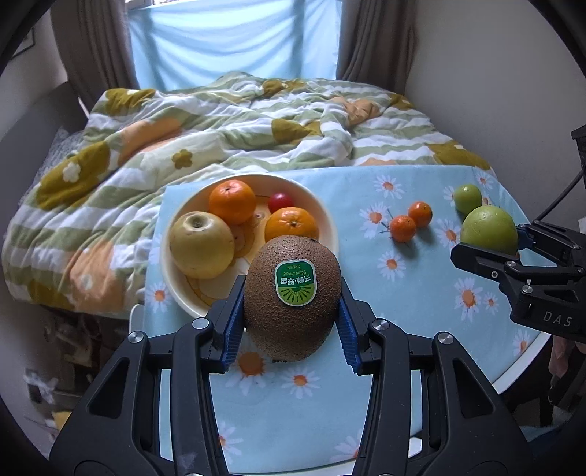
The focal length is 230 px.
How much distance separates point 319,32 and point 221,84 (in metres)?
0.74

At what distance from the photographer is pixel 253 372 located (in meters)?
0.19

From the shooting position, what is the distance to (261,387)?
177 mm

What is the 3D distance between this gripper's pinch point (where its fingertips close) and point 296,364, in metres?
0.12

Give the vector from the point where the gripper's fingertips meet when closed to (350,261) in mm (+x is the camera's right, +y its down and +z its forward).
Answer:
(71, 11, 132)

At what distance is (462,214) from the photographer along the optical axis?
1.028 ft

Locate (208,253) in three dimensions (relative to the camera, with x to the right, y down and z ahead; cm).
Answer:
(-7.9, 2.8, 20.4)

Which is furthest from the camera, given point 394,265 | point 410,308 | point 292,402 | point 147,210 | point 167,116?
point 167,116

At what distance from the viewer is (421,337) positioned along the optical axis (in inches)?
2.76

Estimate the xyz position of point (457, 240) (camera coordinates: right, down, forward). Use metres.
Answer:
(0.259, 0.026, 0.283)

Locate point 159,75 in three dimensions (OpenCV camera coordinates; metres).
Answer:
(-0.851, -0.958, 1.039)

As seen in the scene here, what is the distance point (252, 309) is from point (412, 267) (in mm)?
240

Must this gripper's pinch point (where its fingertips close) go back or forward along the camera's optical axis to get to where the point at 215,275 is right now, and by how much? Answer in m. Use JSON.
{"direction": "forward", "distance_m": 0.089}

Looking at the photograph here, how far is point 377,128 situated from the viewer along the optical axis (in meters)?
0.81

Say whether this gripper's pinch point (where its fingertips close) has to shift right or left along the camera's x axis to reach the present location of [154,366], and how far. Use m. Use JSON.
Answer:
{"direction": "left", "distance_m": 0.051}

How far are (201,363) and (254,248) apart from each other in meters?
0.20

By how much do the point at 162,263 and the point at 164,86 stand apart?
4.856ft

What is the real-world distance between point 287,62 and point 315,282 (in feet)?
5.02

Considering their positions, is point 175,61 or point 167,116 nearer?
point 167,116

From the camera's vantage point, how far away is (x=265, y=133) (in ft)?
2.23

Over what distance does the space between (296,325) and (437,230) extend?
303 millimetres

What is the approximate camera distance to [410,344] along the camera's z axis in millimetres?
67

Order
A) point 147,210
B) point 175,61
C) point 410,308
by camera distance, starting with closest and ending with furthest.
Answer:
point 410,308
point 147,210
point 175,61

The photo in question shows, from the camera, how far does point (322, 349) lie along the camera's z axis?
203 mm

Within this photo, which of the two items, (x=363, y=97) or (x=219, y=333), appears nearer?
(x=219, y=333)

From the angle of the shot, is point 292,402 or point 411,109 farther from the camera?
point 411,109

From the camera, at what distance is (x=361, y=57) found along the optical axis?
1.06 meters
